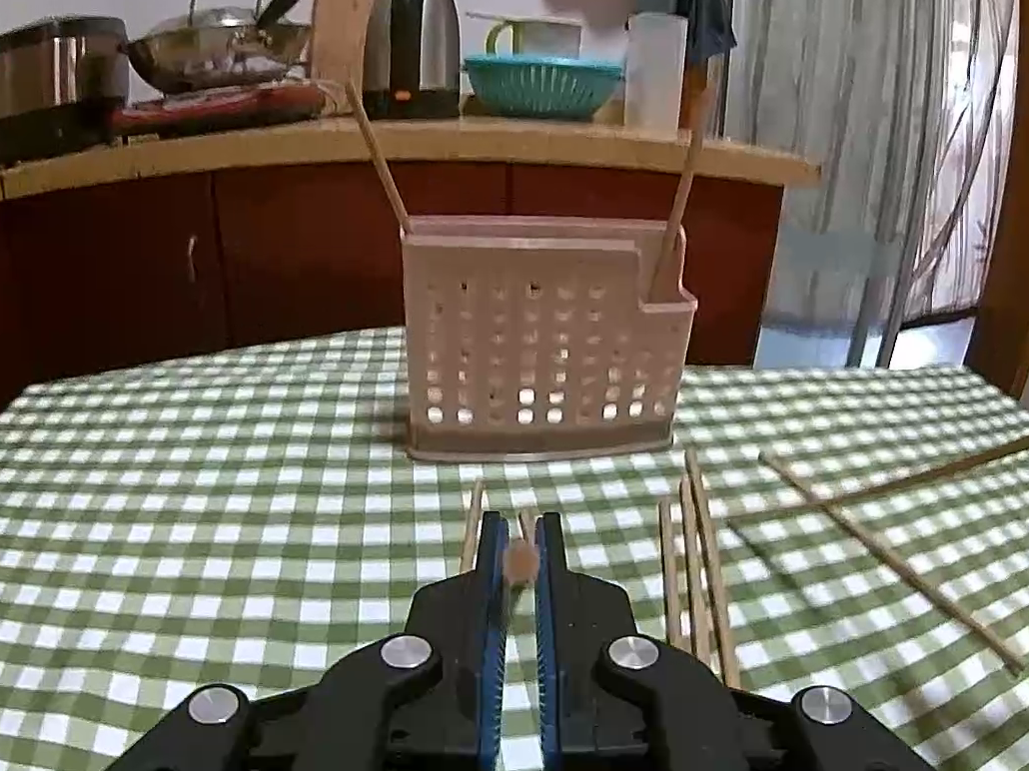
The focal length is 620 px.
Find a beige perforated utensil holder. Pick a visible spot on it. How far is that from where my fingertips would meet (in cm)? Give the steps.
Where the fingertips would meet: pixel (520, 542), depth ~ 13.1 cm
Beige perforated utensil holder: pixel (541, 347), depth ~ 36.6 cm
Ahead = object depth - fingertip depth = 36.6 - 13.1 = 23.5 cm
Right of the fingertips ~ 1.2 cm
Down from the fingertips ~ -5.5 cm
Straight-line distance = sqrt(ahead**2 + right**2 + down**2) = sqrt(23.5**2 + 1.2**2 + (-5.5)**2) = 24.2 cm
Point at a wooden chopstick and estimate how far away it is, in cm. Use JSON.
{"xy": [858, 531], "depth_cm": 33.3}
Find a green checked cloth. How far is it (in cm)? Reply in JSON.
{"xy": [142, 536], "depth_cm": 29.9}
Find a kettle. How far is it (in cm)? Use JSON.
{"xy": [414, 31], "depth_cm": 73.8}
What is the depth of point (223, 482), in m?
0.35
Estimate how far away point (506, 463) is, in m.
0.40
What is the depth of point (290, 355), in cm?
56.5
